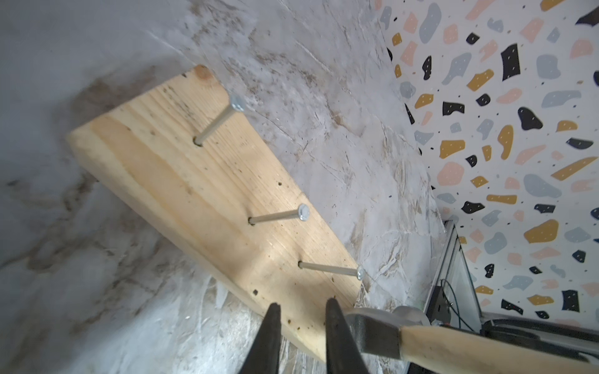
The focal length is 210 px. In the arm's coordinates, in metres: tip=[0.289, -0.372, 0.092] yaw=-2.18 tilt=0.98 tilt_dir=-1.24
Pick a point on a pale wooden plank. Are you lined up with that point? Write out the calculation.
Pale wooden plank: pixel (201, 181)
Where the gripper would land, going straight down: (255, 301)
Gap right in the image ~ -0.037 m
Gap up in the image ~ 0.061 m
Image right, in the arm's axes = (cos(yaw), sin(yaw)) = (cos(-2.18), sin(-2.18)) = (-0.572, -0.820)
Image up, in the arm's axes = (-sin(yaw), cos(yaw)) = (0.820, -0.572)
Move = gap right * image right + gap up * image up = -0.037 * (-0.572, -0.820) + 0.061 * (0.820, -0.572) = (0.071, -0.005) m
Goal = tip + move = (0.289, -0.372) + (0.071, -0.005) = (0.360, -0.377) m
Length of the move = sqrt(0.071**2 + (-0.005)**2) = 0.071 m
Lined up (within 0.02 m)? 0.071 >= 0.02, so no
